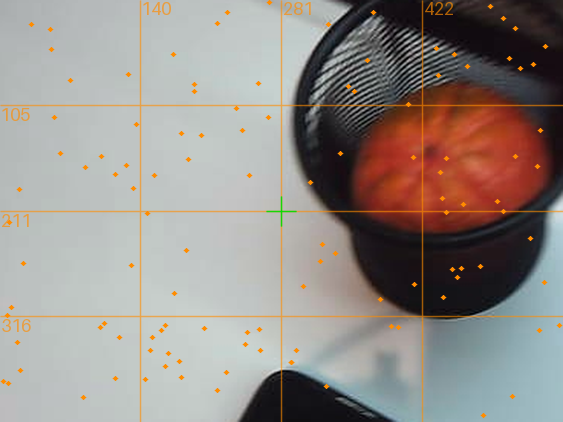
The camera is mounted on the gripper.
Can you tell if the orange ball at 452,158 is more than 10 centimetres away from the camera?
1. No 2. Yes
2

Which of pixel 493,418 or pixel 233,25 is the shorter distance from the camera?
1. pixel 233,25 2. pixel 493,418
2

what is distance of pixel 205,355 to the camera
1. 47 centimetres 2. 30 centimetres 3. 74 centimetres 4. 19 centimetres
2

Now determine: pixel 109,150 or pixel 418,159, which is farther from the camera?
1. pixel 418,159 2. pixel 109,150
2

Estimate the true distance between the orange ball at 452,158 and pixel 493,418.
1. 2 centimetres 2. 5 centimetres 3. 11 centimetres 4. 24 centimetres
3

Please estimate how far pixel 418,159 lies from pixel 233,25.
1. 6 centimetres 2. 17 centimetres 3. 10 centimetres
2

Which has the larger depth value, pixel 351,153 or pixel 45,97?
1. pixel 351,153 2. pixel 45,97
2

